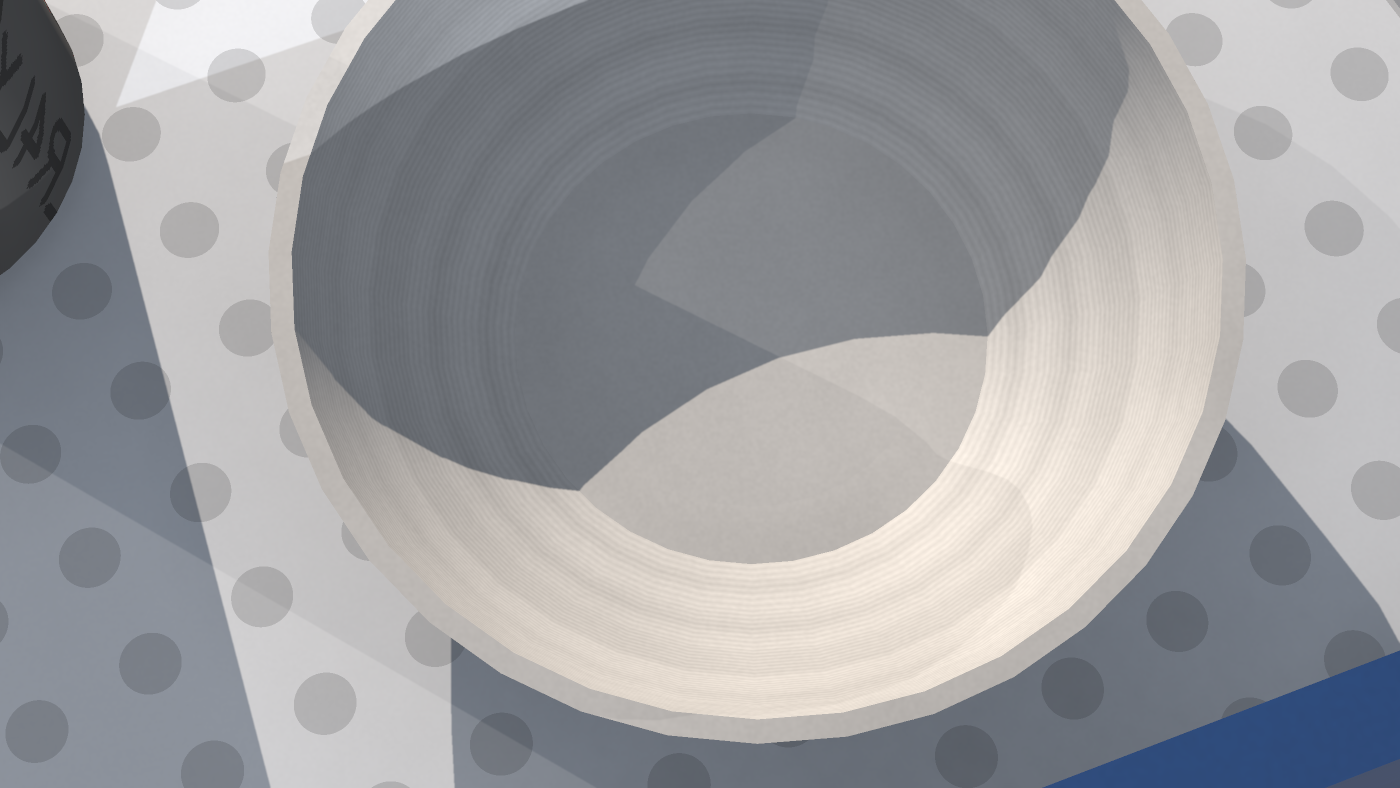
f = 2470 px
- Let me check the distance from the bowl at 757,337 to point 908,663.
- My estimate is 5.8cm.
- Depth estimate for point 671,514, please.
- 34.4cm.
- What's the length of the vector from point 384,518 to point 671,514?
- The distance is about 4.7cm.
